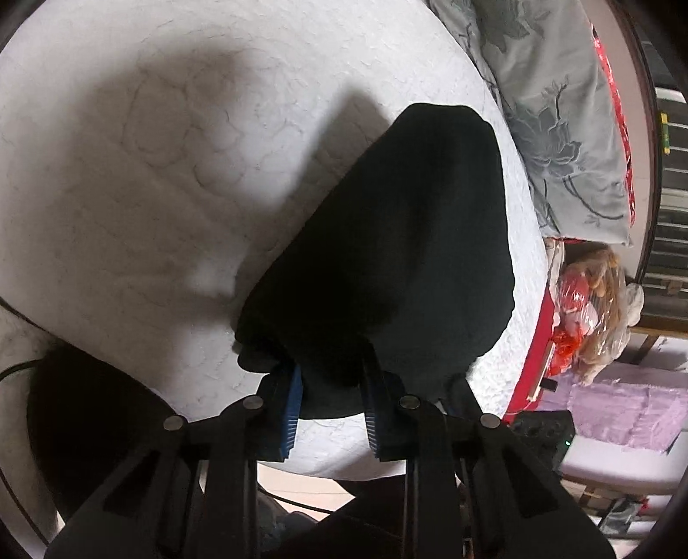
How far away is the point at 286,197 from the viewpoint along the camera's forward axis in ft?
0.409

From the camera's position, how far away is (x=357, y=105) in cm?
14.5

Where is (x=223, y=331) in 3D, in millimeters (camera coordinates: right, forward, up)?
(-57, 116, -25)

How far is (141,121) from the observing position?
0.074 m

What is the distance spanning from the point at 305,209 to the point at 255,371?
8.5 centimetres

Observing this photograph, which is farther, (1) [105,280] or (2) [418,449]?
(1) [105,280]

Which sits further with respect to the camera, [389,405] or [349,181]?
[349,181]

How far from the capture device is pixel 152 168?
3.22 inches

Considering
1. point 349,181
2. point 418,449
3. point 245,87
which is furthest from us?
point 349,181

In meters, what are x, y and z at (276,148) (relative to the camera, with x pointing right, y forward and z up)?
(-0.032, 0.117, 0.064)

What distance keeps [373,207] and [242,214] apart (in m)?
0.066

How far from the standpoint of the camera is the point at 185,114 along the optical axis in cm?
8.6

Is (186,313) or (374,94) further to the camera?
(374,94)

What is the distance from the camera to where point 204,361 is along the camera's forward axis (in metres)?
0.112

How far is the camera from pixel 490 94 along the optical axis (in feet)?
1.015

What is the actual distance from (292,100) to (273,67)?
25 millimetres

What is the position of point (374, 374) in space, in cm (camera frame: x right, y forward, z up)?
(1.2, 10.1, -3.7)

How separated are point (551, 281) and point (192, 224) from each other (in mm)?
977

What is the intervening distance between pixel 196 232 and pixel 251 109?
0.065 m

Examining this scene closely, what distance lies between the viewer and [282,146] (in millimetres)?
118

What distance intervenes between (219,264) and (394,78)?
0.189 metres

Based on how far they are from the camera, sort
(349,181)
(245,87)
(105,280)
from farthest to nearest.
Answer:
(349,181) > (245,87) > (105,280)

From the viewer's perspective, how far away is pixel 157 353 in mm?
97
